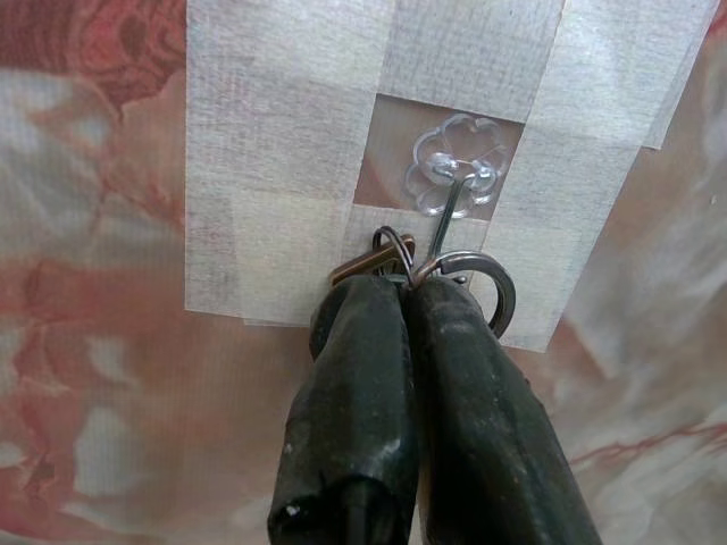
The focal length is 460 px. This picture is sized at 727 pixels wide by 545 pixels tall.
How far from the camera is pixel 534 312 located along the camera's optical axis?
5.19 inches

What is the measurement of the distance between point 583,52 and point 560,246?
4.8cm

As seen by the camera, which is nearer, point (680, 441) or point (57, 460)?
point (57, 460)

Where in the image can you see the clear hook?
(457, 184)

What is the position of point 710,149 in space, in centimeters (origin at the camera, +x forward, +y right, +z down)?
(11.3, 8.8, -2.9)

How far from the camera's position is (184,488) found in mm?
145

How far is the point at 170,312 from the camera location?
113 mm

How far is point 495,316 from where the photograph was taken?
12.9cm

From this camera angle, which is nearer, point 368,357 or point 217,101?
point 368,357

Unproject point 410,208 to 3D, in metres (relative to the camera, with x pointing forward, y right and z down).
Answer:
(0.108, 0.012, -0.014)

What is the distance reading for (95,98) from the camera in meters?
0.087

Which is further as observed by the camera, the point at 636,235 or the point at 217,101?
the point at 636,235

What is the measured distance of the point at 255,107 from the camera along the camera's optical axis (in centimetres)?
9.2

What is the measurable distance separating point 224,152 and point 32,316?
6.2 centimetres

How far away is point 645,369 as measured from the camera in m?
0.160

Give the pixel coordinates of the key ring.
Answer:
[471, 285]

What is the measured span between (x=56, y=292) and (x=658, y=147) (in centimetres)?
14.7

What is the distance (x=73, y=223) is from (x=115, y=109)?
2.7 centimetres

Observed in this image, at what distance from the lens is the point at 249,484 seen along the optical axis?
0.149 m
